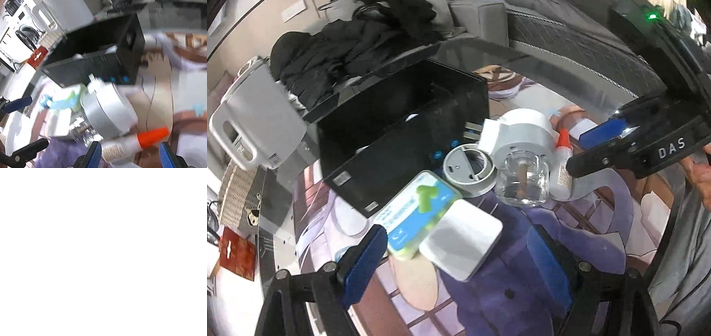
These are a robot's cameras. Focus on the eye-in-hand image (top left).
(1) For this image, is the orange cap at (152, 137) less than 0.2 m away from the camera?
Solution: yes
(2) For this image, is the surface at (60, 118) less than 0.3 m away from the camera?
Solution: yes
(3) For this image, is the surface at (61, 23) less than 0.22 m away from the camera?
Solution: no
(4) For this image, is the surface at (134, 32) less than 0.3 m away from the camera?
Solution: yes
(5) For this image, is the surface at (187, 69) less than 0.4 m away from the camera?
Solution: yes
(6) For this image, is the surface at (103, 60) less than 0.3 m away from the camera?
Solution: yes
